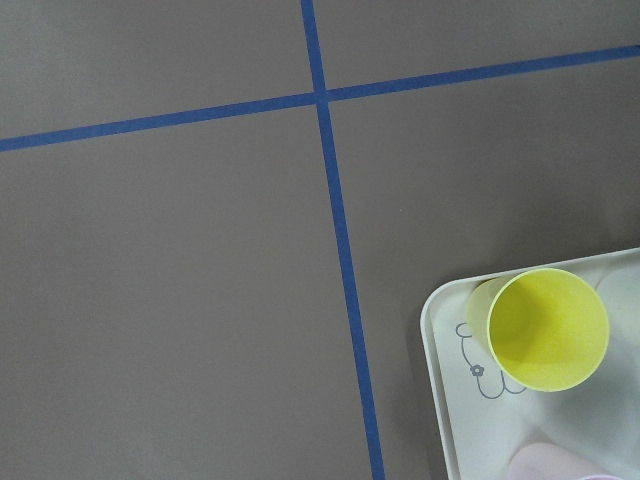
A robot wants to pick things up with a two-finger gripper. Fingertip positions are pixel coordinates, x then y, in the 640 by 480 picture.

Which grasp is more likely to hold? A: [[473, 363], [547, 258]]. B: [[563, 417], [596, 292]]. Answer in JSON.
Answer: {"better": "A", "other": "slips"}

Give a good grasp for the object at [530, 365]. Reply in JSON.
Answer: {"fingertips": [[510, 386], [548, 262]]}

